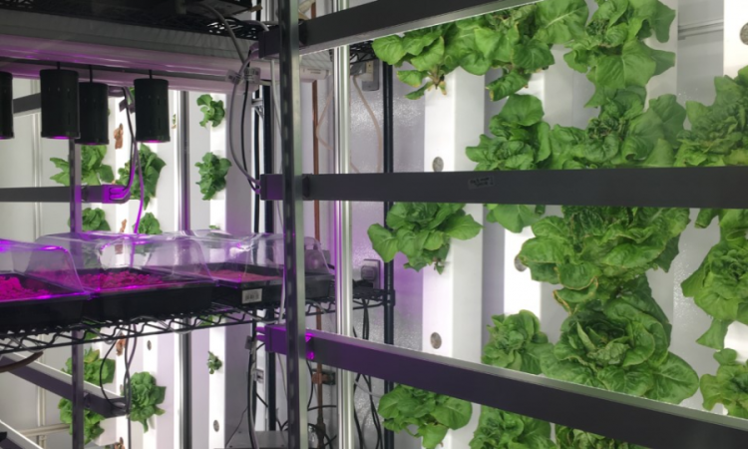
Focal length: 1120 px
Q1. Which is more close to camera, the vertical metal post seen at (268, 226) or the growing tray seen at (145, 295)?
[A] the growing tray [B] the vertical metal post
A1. A

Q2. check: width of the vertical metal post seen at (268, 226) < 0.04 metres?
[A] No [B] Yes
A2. B

